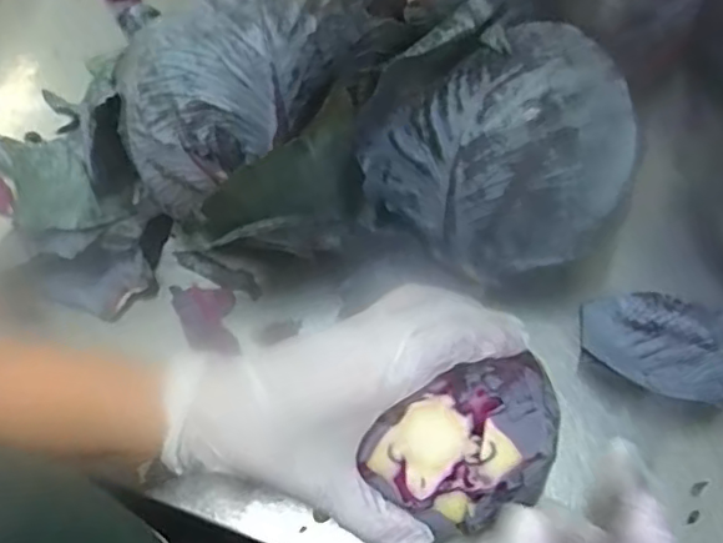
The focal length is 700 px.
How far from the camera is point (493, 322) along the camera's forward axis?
0.329 meters

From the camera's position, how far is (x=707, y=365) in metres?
0.432

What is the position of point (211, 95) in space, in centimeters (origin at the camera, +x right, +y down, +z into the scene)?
(-7.9, -9.1, 37.5)

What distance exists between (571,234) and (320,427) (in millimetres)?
189

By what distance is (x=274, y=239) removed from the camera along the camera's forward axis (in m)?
0.406

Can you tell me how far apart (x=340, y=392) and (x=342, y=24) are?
20.2 cm

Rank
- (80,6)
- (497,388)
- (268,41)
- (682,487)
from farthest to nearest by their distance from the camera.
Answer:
(80,6) → (682,487) → (268,41) → (497,388)

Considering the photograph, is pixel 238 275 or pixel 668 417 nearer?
pixel 668 417

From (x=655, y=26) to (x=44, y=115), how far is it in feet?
1.445

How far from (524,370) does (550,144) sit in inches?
4.76

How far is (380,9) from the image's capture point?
40.1 cm

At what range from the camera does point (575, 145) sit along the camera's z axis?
1.223 feet

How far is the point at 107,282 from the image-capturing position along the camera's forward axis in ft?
1.548

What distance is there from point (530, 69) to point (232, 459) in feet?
0.815

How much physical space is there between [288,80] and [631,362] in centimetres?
26.8

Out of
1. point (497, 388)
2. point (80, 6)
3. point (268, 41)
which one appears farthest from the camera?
point (80, 6)

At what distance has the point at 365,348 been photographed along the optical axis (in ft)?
1.004

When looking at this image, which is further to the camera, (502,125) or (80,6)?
(80,6)

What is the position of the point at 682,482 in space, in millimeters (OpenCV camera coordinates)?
(191, 126, 408)

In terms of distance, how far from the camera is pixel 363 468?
0.314m

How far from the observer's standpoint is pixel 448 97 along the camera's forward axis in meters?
0.396

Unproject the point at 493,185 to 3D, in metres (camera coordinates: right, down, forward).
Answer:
(0.071, -0.045, 0.386)

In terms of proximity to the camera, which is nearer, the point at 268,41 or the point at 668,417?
the point at 268,41
